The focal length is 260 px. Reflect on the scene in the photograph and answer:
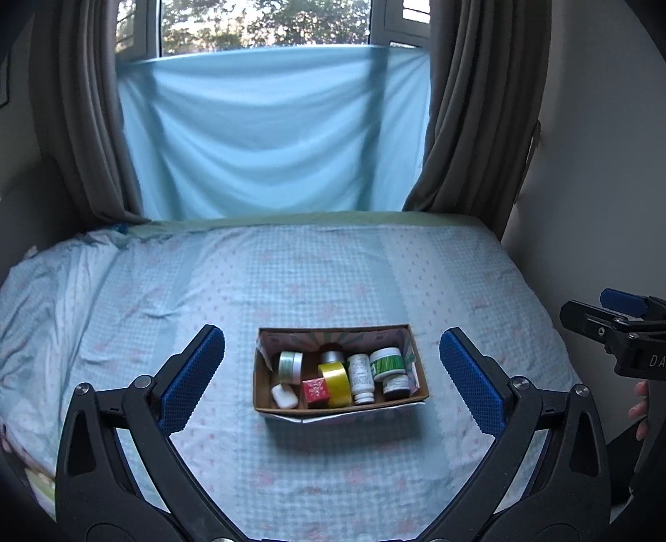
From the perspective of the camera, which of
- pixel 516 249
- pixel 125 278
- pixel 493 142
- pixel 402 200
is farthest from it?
pixel 402 200

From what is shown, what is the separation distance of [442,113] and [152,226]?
117.6 cm

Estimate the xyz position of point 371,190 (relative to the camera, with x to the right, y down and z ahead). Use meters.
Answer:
(0.176, -0.296, 1.144)

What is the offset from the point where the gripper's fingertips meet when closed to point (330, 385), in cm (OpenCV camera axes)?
(-0.4, 19.9, 28.5)

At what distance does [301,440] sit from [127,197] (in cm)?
115.3

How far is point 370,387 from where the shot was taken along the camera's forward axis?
46.0 cm

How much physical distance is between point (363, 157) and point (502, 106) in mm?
632

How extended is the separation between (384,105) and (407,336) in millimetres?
846

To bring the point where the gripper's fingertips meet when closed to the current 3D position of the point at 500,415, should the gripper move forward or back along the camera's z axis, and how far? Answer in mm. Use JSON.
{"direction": "back", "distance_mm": 72}

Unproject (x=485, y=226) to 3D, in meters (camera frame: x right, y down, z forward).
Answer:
(0.648, -0.119, 0.947)

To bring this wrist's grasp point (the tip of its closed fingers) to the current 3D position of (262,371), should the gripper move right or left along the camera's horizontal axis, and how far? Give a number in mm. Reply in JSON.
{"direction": "left", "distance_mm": 139}

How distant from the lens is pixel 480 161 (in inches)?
33.25

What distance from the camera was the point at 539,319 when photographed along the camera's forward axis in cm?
60.2

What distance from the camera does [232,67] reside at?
27.78 inches

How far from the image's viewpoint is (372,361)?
1.638 feet

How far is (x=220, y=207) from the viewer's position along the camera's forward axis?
3.638ft

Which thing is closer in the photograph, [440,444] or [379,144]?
[440,444]

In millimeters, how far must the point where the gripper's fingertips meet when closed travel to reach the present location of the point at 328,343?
424

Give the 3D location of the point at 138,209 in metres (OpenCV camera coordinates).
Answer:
(-0.930, -0.213, 0.951)

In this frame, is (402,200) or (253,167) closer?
(253,167)

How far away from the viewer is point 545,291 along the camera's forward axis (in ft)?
2.509

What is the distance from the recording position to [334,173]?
1.063 m

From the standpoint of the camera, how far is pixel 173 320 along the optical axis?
57.3 cm

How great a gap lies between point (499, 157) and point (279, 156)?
0.925 meters

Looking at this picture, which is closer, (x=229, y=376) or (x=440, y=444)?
(x=440, y=444)

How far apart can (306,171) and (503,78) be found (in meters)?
0.890

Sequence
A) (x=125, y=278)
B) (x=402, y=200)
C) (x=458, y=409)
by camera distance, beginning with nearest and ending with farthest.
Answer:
1. (x=458, y=409)
2. (x=125, y=278)
3. (x=402, y=200)
